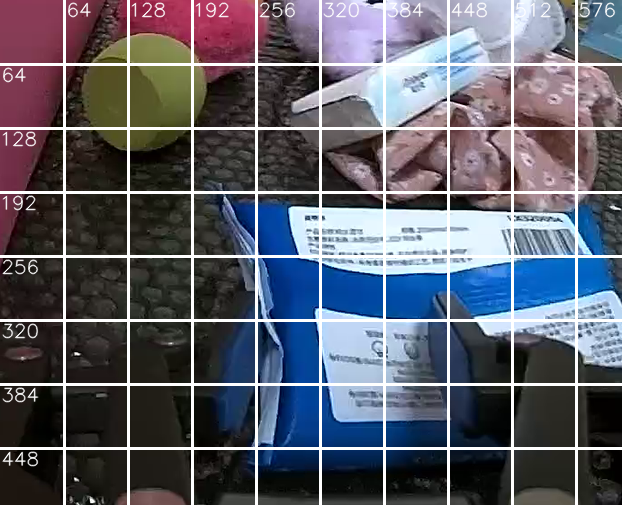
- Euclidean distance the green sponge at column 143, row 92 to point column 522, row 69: 14.7 cm
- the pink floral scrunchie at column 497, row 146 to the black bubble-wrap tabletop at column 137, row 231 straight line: 12.6 cm
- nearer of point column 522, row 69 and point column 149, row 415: point column 149, row 415
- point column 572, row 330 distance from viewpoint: 17.2 cm
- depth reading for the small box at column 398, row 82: 22.8 cm
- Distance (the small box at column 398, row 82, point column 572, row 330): 10.7 cm
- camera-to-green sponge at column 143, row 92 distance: 20.9 cm
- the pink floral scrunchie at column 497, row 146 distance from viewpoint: 23.0 cm
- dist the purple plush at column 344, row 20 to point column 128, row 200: 14.0 cm
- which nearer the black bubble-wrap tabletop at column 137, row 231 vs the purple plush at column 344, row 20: the black bubble-wrap tabletop
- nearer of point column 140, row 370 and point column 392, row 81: point column 140, row 370
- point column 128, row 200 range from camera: 20.8 cm
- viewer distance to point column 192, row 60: 22.6 cm
